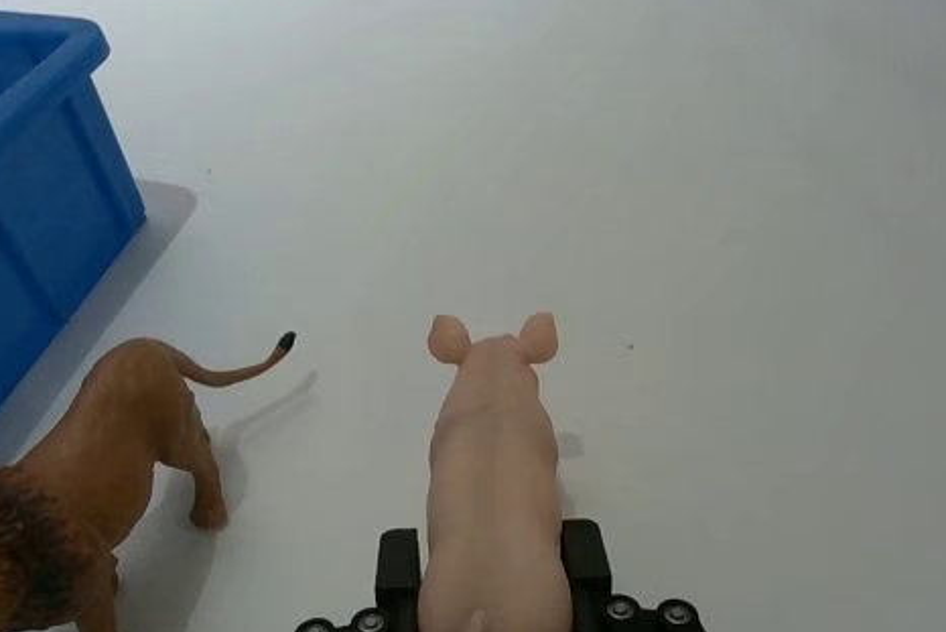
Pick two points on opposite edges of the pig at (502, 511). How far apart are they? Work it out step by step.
True span ≈ 2.7 cm
Endpoints: (427, 511), (561, 511)
Span in the image = 561 - 427 = 134 px
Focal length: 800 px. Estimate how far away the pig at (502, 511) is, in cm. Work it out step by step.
Distance = focal length * true span / span in the image = 800 * 2.7 / 134 = 16.1 cm
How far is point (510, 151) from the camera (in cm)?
31.9
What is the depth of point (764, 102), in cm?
32.8
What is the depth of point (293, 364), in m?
0.25
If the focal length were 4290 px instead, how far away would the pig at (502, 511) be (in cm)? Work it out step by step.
Distance = focal length * true span / span in the image = 4290 * 2.7 / 134 = 86.4 cm
